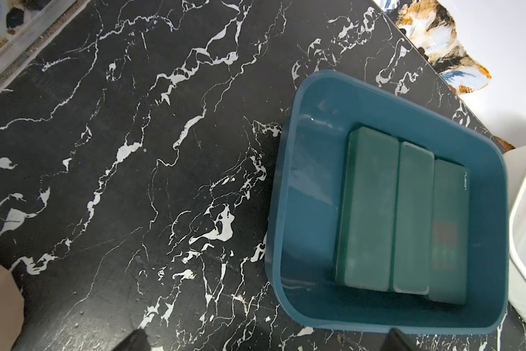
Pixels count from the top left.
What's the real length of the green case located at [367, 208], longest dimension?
Roughly 7.6 inches at its longest.
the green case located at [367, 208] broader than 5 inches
No
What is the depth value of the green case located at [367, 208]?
About 12.2 inches.
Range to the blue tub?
About 11.7 inches from the camera.
